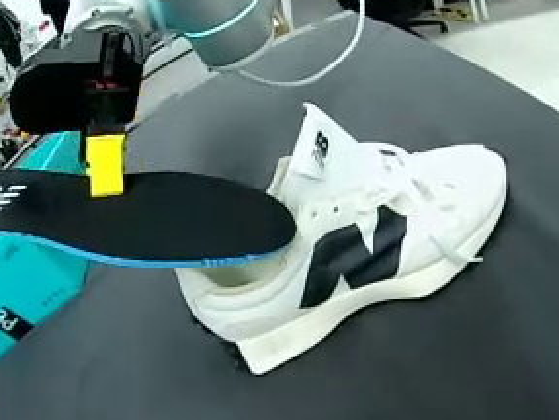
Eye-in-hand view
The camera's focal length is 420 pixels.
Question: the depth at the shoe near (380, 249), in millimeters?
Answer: The shoe near (380, 249) sits about 297 mm away.

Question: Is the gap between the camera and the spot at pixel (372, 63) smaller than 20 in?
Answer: no

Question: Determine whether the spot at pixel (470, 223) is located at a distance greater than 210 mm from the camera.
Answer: yes

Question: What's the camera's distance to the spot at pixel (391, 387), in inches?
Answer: 10 in or so.

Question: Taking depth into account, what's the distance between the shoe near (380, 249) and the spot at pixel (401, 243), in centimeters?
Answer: Close to 2 cm.

